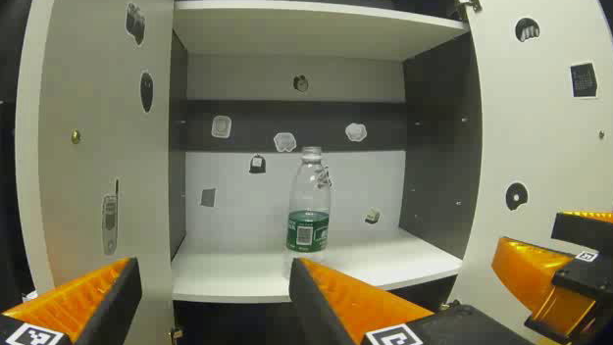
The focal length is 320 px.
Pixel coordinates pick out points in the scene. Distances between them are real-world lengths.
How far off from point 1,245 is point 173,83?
1.998 feet

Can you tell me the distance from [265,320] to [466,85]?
619 mm

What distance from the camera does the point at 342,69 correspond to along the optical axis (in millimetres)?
638

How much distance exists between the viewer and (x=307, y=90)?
0.62 metres

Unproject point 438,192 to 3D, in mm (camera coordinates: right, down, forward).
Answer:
(262, 52, 578)

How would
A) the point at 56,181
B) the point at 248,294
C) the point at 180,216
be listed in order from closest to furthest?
the point at 56,181, the point at 248,294, the point at 180,216

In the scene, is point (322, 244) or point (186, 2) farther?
point (322, 244)

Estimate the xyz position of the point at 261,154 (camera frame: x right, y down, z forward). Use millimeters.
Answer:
(-89, -41, 617)

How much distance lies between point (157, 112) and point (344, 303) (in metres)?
0.26

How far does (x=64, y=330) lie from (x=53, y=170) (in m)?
0.08

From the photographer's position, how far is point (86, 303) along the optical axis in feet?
0.30

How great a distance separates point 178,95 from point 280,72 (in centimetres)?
22.3

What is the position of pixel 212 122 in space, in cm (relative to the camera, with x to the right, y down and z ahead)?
(-18.2, -11.1, 58.3)

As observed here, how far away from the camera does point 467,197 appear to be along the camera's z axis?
488 mm

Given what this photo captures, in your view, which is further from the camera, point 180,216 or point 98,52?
point 180,216

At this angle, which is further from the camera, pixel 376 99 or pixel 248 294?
pixel 376 99

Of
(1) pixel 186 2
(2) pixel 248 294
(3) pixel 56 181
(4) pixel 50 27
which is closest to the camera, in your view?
(4) pixel 50 27

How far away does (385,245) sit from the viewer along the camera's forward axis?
618 mm

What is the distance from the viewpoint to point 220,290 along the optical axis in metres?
0.40

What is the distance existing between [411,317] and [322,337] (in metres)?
0.03

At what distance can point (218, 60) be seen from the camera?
22.39 inches

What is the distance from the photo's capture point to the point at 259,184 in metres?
0.63

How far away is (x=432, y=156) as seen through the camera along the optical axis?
0.60 m
